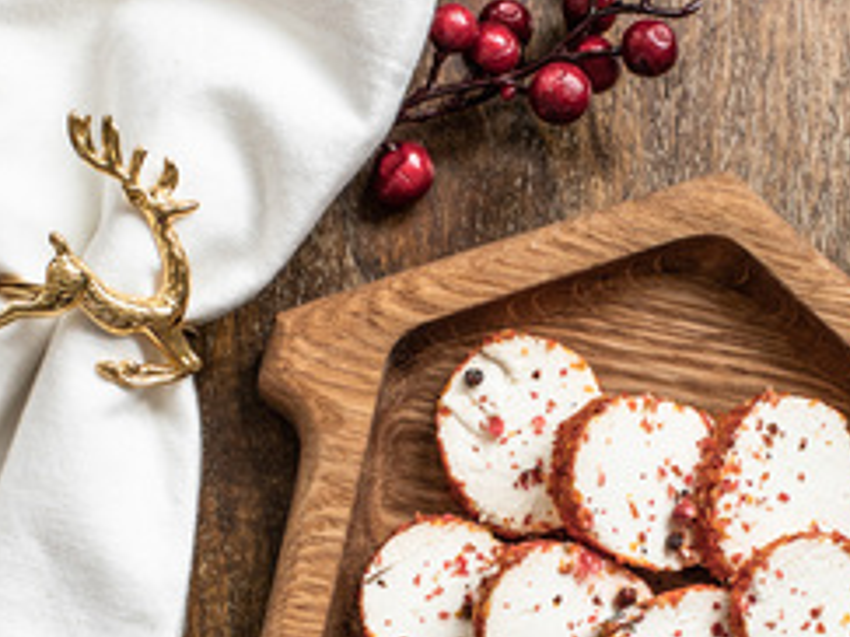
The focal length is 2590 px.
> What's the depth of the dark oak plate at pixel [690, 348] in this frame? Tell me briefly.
Around 603 mm.
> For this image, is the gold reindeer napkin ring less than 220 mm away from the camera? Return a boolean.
False
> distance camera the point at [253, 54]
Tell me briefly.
Close to 568 mm.
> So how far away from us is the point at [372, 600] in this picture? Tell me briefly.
The camera is 574 mm from the point at [372, 600].
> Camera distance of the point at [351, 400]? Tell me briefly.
It's about 580 mm away.
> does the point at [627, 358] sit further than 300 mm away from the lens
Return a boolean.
True
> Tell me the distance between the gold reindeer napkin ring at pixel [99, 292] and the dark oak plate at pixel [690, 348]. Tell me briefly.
roughly 138 mm
